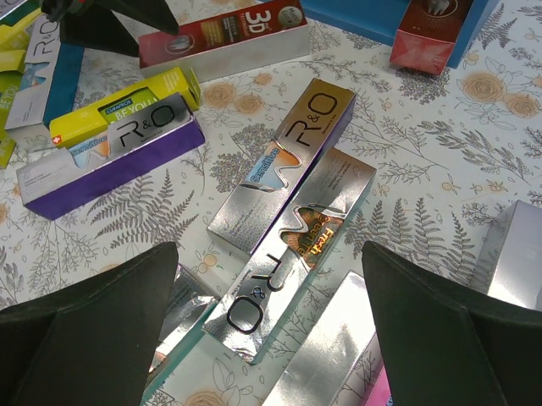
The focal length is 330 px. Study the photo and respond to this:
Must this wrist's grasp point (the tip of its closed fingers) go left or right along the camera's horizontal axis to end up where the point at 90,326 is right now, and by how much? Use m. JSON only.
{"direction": "left", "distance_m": 0.042}

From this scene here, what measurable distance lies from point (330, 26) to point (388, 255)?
0.379 m

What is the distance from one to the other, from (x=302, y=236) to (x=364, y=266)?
0.403ft

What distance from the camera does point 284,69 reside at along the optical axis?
393 millimetres

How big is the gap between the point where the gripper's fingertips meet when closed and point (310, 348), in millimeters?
116

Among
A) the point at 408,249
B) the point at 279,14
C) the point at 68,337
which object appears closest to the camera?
the point at 68,337

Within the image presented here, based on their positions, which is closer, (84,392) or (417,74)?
(84,392)

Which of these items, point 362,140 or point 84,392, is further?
point 362,140

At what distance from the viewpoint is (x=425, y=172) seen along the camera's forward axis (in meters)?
0.316

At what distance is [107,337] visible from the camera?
86 mm

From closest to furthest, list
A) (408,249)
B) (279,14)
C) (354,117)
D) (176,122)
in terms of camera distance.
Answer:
(408,249)
(176,122)
(354,117)
(279,14)

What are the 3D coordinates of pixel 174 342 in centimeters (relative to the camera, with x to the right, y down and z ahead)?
(-7.3, 10.2, 24.7)

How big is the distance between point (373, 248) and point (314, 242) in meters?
0.132

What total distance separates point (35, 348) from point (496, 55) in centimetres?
45.8

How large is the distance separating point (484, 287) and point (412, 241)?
2.67 inches

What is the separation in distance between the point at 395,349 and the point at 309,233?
0.528ft

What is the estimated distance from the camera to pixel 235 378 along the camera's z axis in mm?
268

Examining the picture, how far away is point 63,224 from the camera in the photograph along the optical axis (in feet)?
1.146

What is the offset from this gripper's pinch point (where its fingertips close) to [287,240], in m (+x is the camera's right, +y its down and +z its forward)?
(0.014, 0.008, 0.117)

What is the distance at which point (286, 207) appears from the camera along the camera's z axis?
27.8 centimetres

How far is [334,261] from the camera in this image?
295 mm

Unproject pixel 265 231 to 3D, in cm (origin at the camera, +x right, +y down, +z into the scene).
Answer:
(-0.5, 2.0, 27.3)

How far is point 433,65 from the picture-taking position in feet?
1.102

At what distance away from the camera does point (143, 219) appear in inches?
13.31

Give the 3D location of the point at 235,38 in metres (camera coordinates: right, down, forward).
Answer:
(-0.041, -0.188, 0.370)

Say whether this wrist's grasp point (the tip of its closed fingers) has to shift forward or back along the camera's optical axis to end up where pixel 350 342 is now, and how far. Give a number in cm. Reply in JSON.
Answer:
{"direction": "forward", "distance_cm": 7.8}

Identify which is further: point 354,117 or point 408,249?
point 354,117
